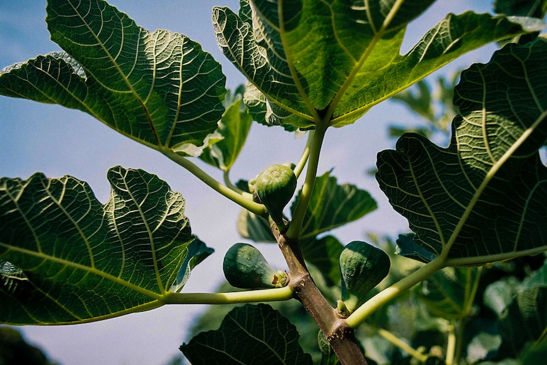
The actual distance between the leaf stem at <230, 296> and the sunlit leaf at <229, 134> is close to 7.4 inches.
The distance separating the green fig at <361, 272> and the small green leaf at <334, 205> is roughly 6.8 inches.
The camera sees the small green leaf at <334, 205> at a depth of 22.3 inches.
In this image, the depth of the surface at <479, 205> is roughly 15.3 inches.
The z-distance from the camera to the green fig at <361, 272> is 15.7 inches.
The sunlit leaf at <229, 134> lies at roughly 21.7 inches from the camera.
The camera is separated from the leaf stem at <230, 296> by 15.7 inches.
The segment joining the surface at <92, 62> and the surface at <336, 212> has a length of 9.7 inches.
